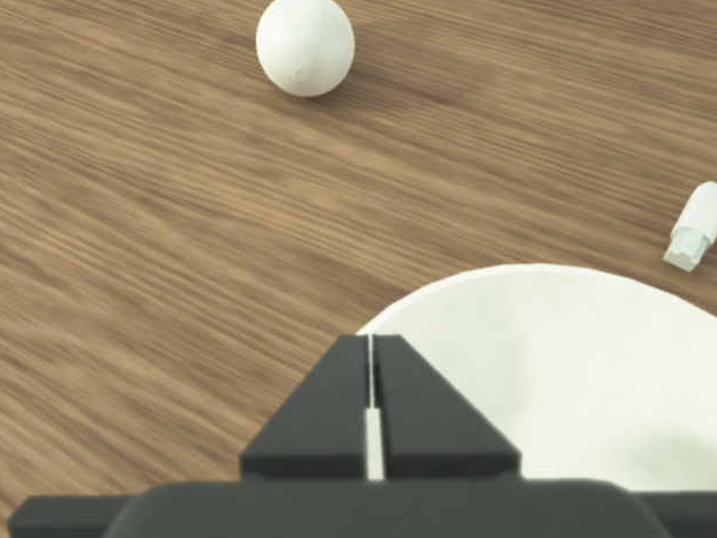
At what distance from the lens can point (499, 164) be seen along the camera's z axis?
0.26 meters

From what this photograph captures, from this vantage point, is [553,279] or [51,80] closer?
[553,279]

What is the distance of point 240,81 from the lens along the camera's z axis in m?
0.30

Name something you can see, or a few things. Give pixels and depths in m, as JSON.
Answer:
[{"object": "bulb", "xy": [305, 42], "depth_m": 0.252}, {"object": "bowl", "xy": [576, 372], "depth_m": 0.188}, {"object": "plug", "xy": [697, 225], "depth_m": 0.225}]

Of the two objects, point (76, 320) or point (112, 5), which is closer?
point (76, 320)

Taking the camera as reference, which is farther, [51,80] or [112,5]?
[112,5]

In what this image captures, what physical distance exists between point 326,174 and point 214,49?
0.13m

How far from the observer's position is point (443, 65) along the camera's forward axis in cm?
31.0

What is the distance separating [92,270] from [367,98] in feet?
0.55

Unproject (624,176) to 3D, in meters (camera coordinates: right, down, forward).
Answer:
(0.132, -0.046, 0.258)

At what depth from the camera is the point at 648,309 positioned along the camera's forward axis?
0.18 m

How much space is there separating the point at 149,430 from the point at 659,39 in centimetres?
36.1

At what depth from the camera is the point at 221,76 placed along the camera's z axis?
0.995 feet

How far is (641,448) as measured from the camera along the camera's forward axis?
0.587ft

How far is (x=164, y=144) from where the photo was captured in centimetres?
27.0

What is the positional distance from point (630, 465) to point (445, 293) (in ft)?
0.28

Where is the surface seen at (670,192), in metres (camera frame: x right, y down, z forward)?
(0.152, -0.037, 0.252)

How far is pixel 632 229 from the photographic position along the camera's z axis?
239mm
